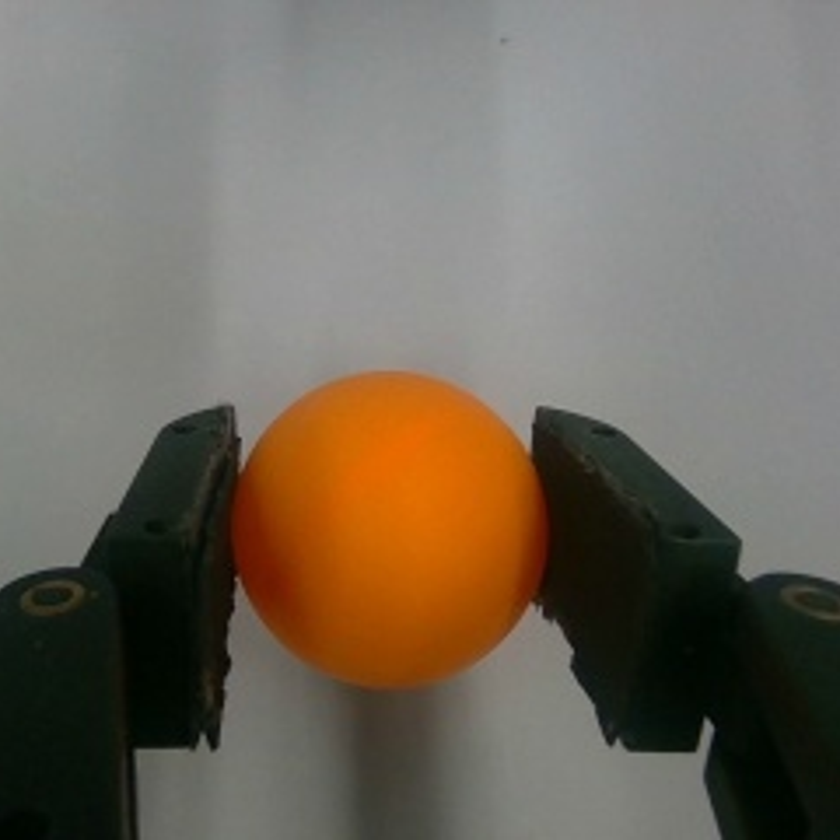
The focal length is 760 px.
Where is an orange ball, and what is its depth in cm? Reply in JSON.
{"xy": [386, 509], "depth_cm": 7.8}
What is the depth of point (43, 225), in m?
0.153
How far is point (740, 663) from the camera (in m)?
0.066
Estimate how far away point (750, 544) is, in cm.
13.4
